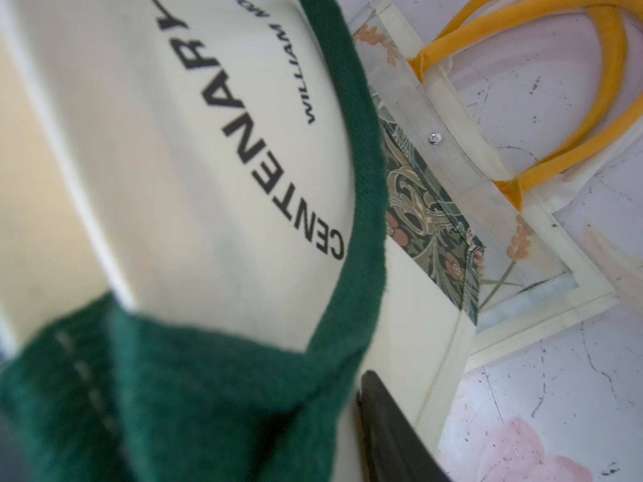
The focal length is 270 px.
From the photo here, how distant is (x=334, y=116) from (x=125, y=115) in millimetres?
114

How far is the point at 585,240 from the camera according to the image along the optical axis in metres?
0.258

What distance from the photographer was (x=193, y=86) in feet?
0.217

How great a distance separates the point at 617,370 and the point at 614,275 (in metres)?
0.073

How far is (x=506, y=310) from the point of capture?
23.6 centimetres

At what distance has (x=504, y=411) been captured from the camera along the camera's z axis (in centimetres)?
25.2

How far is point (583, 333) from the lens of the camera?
0.813 ft

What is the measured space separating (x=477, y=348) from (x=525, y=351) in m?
0.038

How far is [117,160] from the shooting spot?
0.047 metres

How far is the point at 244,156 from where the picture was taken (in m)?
0.079

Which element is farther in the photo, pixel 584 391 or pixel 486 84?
pixel 486 84

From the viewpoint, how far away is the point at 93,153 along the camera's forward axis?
0.044m

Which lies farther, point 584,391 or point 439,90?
point 439,90

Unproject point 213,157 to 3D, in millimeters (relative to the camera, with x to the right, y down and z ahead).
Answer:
(-27, -20, 67)

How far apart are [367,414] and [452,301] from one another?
109mm

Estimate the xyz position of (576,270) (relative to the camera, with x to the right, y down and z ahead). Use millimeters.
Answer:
(221, 24, 250)

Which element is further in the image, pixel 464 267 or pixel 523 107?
pixel 523 107

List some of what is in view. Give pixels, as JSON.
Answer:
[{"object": "green handle", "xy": [181, 400]}]
